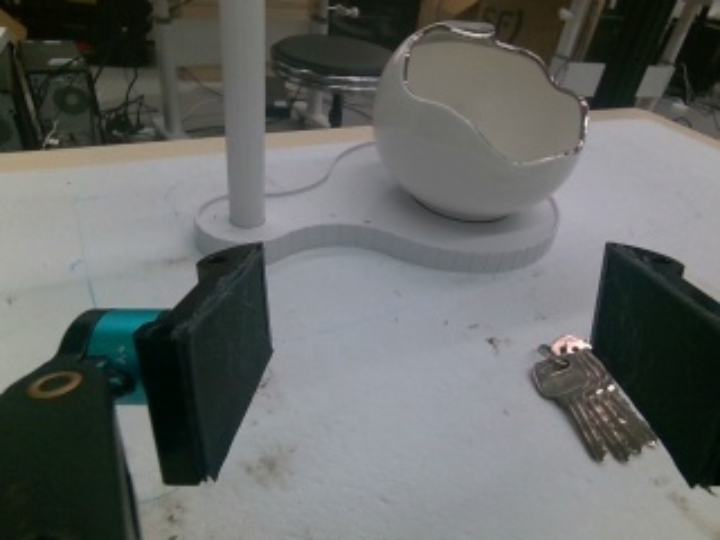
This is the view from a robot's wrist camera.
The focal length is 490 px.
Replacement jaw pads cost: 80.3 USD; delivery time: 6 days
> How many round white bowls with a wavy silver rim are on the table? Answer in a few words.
Just one bowl
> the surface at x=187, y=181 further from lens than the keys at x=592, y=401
yes
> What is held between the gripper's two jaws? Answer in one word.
Nothing
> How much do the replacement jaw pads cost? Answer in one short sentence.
The replacement jaw pads cost 80.3 USD.
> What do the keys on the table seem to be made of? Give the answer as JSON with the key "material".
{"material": "metal"}
